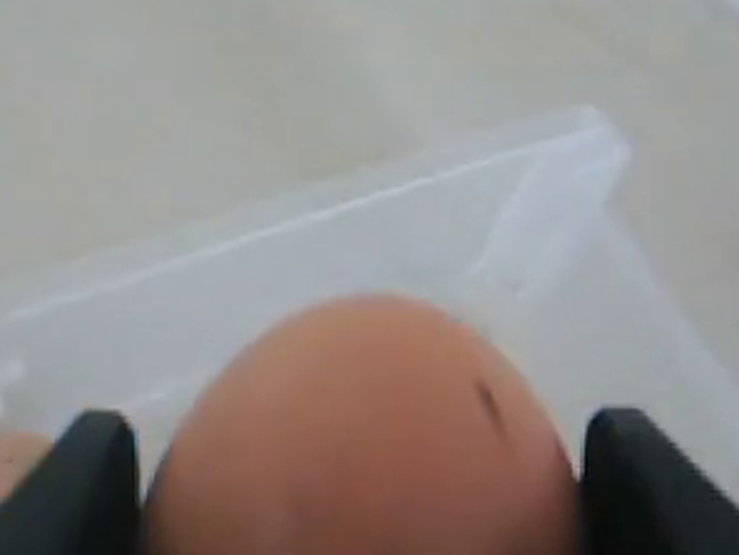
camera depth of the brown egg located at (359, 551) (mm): 95
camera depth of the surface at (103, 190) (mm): 374
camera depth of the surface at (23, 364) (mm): 296
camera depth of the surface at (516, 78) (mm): 441
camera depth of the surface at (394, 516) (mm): 96
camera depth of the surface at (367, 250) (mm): 339
